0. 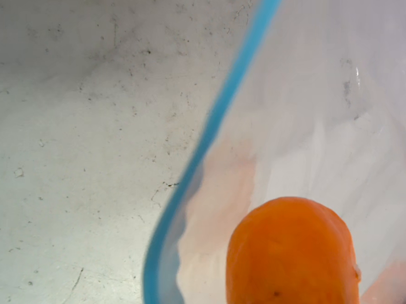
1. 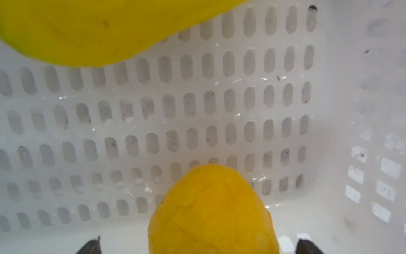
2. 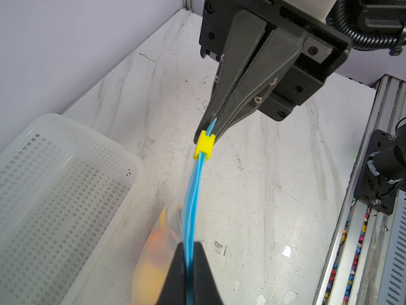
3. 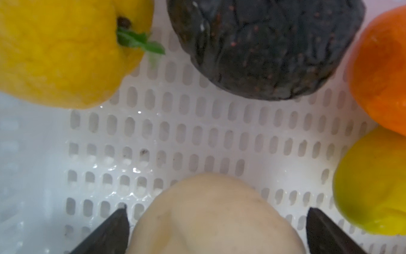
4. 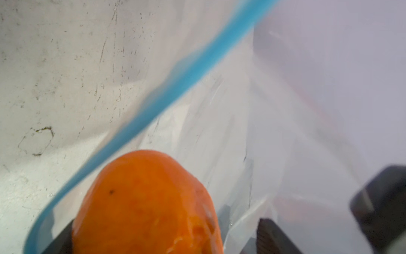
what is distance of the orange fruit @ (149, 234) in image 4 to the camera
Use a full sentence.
The depth at the orange fruit @ (149, 234) in image 4 is 8.0 centimetres.

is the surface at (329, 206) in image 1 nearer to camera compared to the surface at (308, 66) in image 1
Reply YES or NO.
NO

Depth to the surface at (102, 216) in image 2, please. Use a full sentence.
The surface at (102, 216) in image 2 is at a depth of 37.0 centimetres.

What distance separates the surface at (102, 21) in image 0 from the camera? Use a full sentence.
Relative to the camera, the surface at (102, 21) in image 0 sits at a depth of 20.9 centimetres.

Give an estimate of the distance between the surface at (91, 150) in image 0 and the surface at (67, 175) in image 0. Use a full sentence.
distance from the surface at (91, 150) in image 0 to the surface at (67, 175) in image 0 is roughly 1.8 centimetres

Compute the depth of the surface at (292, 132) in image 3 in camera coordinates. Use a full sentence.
The camera sees the surface at (292, 132) in image 3 at a depth of 12.2 centimetres.

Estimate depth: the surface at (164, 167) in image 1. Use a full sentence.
Seen from the camera, the surface at (164, 167) in image 1 lies at a depth of 13.0 centimetres.

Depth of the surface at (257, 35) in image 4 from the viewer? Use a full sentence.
The range from the camera to the surface at (257, 35) in image 4 is 67.2 centimetres.

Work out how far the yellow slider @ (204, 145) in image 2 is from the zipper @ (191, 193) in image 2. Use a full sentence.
From the yellow slider @ (204, 145) in image 2 to the zipper @ (191, 193) in image 2 it is 2.6 centimetres.

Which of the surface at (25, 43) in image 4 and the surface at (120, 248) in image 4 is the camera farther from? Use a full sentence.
Comparing the surface at (25, 43) in image 4 with the surface at (120, 248) in image 4, the object at greater depth is the surface at (25, 43) in image 4.

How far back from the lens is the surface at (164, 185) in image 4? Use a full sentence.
The camera is separated from the surface at (164, 185) in image 4 by 8.9 centimetres.

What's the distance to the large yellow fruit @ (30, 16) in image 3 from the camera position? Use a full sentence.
The large yellow fruit @ (30, 16) in image 3 is at a depth of 4.9 centimetres.

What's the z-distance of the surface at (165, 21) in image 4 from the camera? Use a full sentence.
Relative to the camera, the surface at (165, 21) in image 4 sits at a depth of 27.9 centimetres.

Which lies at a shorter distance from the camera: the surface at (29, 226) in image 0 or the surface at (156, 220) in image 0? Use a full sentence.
Looking at the surface at (29, 226) in image 0 and the surface at (156, 220) in image 0, the camera sits closer to the surface at (29, 226) in image 0.

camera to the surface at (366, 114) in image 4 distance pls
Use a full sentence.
Relative to the camera, the surface at (366, 114) in image 4 sits at a depth of 63.9 centimetres.

